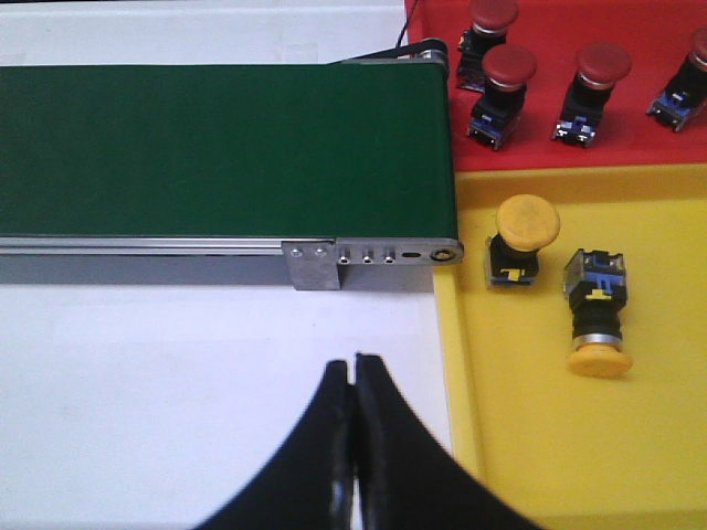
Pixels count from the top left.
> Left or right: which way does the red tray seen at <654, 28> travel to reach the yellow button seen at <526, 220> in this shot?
left
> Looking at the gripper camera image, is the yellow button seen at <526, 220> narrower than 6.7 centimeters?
yes
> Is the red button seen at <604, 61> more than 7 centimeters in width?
no
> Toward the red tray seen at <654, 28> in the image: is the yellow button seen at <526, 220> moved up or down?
up
